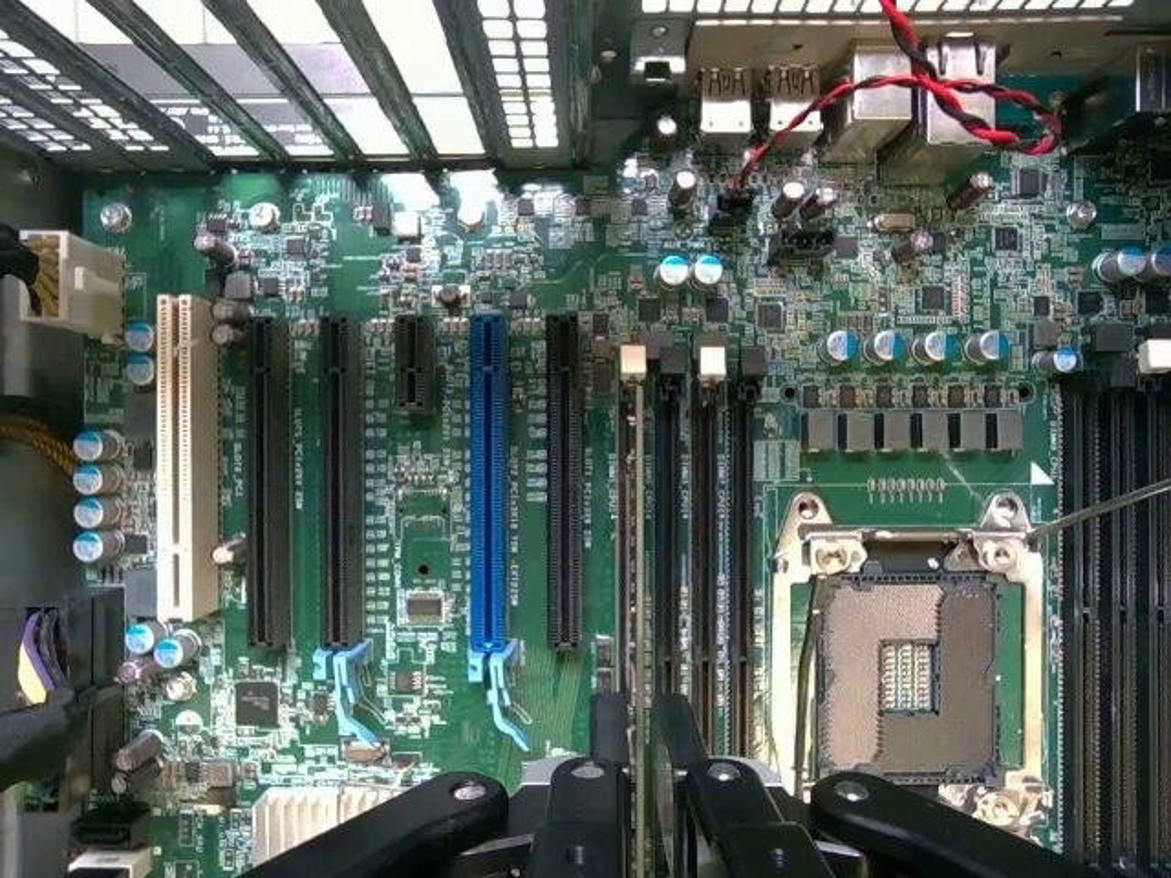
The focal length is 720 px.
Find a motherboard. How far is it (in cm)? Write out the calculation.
Location: (489, 449)
Edge pixels: (118, 524), (1060, 491)
Size in pixels = sqrt((1060 - 118)^2 + (524 - 491)^2) = 943 px
True size: about 26.4 cm
Depth = focal length * true size / size in pixels = 720 * 26.4 / 943 = 20.2 cm
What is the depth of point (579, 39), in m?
0.139
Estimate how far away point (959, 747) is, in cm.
19.9
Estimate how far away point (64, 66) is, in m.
0.148
